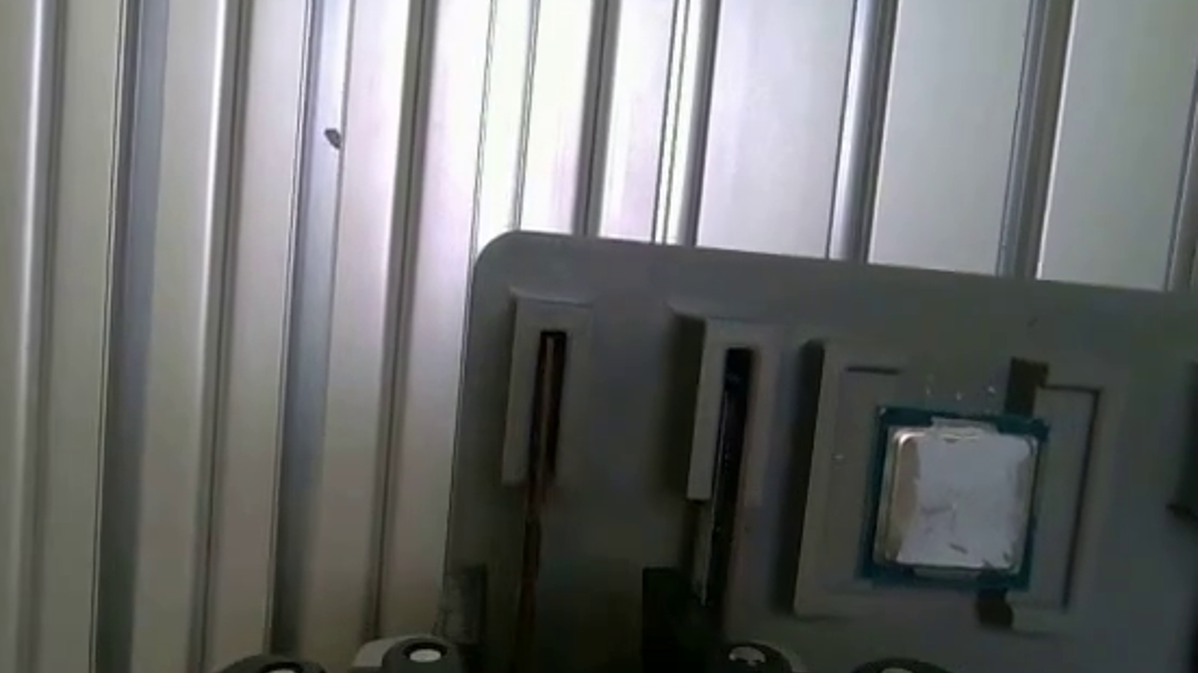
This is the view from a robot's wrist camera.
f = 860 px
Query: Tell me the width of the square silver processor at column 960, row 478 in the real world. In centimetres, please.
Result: 3.2 centimetres
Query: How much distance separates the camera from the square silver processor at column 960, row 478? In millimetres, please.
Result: 176 millimetres
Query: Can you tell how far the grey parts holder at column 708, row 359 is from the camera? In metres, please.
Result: 0.166 metres
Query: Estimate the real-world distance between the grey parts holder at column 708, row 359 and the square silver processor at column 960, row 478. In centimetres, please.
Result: 6.1 centimetres
